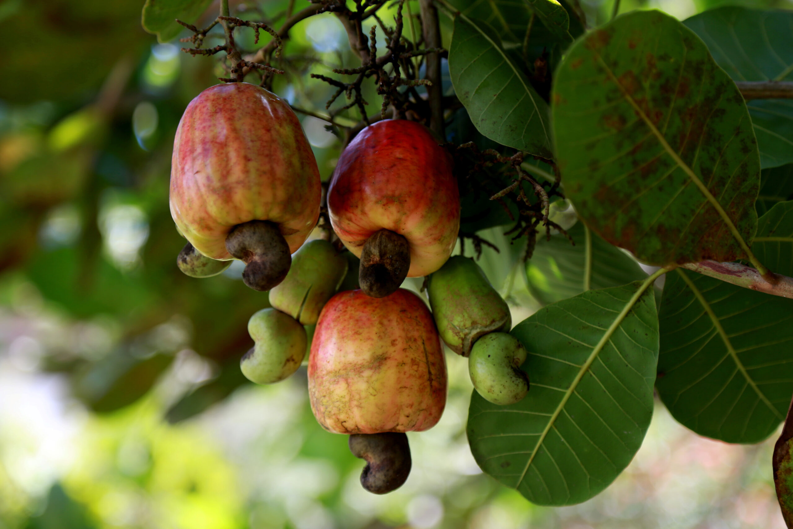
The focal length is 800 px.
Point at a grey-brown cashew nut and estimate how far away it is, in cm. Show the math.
Pixel: (382, 460)
Edge pixels: (371, 434), (395, 489)
Size in the image = √((395 − 371)² + (489 − 434)²) = 60 px
Physical size ≈ 2.8 cm
Depth = focal length × physical size / size in the image = 800 × 2.8 / 60 = 37.3 cm
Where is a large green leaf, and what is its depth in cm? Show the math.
Pixel: (656, 142)
Edge pixels: (604, 28), (714, 258)
Size in the image = √((714 − 604)² + (258 − 28)²) = 255 px
Physical size ≈ 10.2 cm
Depth = focal length × physical size / size in the image = 800 × 10.2 / 255 = 32.0 cm
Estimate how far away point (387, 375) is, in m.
0.36
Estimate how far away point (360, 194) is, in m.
0.36
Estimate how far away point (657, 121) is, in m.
0.32
